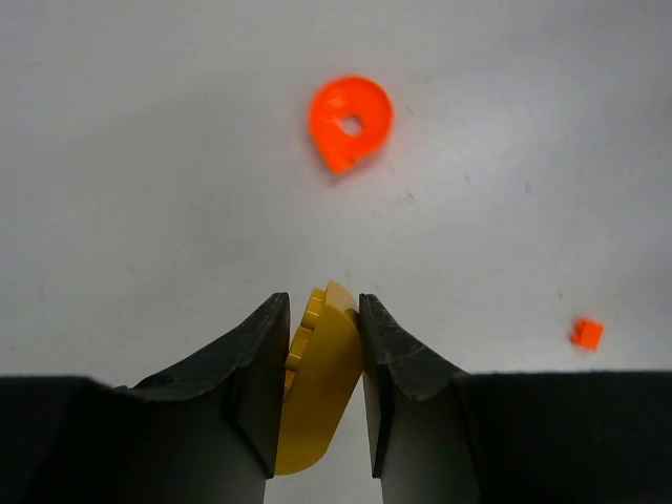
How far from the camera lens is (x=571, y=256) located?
0.23m

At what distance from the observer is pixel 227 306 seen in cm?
24.5

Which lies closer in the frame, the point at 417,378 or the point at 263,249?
the point at 417,378

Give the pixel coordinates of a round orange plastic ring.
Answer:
(350,120)

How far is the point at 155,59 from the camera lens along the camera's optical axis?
25.8 centimetres

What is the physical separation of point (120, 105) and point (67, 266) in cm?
10.6

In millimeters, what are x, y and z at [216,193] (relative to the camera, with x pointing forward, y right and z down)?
(250, -74, -39)

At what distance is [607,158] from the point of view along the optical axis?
23.7cm

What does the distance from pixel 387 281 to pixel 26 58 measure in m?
0.27

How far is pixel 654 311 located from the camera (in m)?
0.23

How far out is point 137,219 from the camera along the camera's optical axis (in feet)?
0.83

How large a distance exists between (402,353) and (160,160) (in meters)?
0.22

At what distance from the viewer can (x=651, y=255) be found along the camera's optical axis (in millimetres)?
232

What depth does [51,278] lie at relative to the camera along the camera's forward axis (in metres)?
0.25

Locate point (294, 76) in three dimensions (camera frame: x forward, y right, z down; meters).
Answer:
(0.252, -0.027, -0.112)

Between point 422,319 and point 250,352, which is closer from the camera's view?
point 250,352

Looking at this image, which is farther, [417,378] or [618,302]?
[618,302]

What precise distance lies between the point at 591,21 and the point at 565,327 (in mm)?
182
